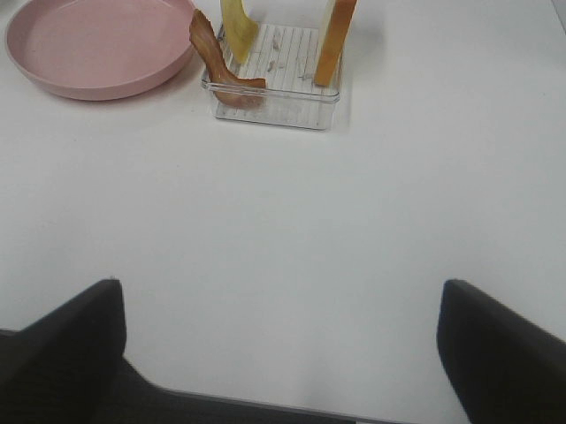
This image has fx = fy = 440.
[request] Would the white bread slice @ (327, 53) have to move rightward in the image to sit directly above or below the yellow cheese slice @ (240, 28)?
[reply] no
[request] If the camera were pointing due south, would the white bread slice @ (327, 53) be east or west of the yellow cheese slice @ (240, 28)?
[reply] west
